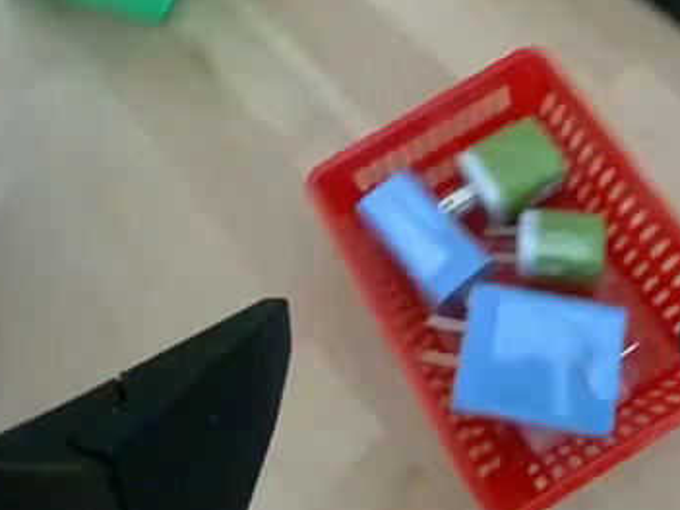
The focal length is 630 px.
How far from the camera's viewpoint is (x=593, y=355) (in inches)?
8.22

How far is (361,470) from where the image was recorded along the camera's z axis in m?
0.278

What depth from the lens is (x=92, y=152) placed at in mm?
368

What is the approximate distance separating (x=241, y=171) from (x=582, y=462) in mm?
218

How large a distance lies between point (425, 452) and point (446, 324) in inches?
2.55

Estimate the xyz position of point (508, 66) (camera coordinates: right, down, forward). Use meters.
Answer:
(0.070, -0.078, 0.252)

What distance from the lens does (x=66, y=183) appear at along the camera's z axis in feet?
1.199

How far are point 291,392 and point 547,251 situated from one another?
0.433ft

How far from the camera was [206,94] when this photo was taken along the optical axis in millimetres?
359

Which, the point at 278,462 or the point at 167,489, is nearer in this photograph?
the point at 167,489

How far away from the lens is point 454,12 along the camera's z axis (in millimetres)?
332

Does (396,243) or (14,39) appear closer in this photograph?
(396,243)

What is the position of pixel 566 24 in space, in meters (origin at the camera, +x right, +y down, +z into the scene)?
(0.119, -0.121, 0.311)

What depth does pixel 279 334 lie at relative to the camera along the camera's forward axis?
10.5cm

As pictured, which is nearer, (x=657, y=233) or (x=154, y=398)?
(x=154, y=398)

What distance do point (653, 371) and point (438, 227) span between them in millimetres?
109

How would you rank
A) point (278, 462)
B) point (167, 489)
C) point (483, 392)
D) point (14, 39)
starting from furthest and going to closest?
point (14, 39) > point (278, 462) > point (483, 392) > point (167, 489)

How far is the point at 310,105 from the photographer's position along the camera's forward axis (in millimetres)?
339

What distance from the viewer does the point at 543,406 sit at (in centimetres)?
21.0

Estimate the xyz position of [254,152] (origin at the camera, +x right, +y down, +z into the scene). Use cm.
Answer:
(-4.3, -5.4, 33.9)

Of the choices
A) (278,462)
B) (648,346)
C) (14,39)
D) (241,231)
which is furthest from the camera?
(14,39)

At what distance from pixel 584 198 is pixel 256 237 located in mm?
160

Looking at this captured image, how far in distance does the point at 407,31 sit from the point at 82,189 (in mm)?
195
